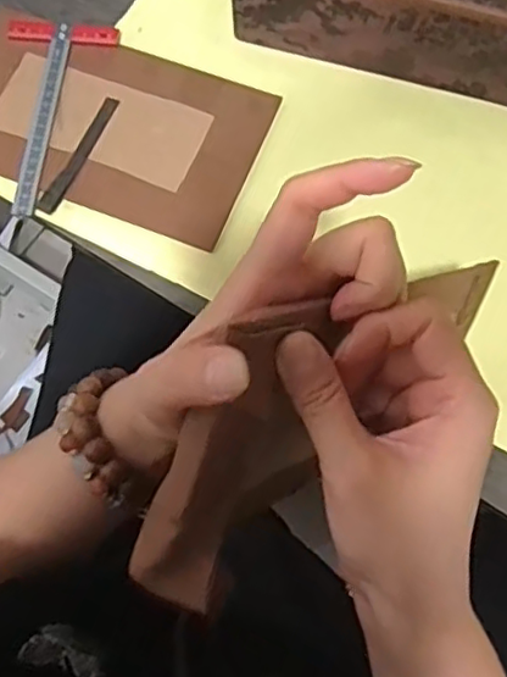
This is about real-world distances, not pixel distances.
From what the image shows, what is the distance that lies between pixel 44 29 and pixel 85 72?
0.177 feet

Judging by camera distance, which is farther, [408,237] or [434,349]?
[408,237]

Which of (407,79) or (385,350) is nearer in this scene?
(385,350)

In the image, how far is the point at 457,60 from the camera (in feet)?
1.704

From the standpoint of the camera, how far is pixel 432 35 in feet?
1.645

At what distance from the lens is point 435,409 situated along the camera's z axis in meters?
0.279

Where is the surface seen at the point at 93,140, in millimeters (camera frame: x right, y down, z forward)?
(-120, -149, 542)

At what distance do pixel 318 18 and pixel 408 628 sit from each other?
1.386ft

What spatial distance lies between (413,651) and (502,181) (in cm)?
37.2

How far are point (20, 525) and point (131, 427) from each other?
0.086 metres

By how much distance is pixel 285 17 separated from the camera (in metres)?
0.530

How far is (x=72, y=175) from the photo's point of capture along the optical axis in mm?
533

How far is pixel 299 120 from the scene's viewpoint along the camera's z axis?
553mm

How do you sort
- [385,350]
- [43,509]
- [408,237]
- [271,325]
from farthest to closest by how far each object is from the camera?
[408,237] → [43,509] → [385,350] → [271,325]

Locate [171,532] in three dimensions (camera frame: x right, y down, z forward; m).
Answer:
(-0.032, 0.075, 0.290)

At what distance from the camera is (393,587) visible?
0.892ft

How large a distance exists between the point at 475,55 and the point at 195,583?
410 millimetres

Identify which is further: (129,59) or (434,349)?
(129,59)

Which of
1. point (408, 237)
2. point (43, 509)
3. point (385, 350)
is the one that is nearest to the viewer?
point (385, 350)

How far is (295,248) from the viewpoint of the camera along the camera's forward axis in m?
0.280

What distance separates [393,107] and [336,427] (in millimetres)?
367

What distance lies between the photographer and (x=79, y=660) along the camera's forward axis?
305 mm

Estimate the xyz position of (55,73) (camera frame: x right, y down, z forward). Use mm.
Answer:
(-152, -204, 553)
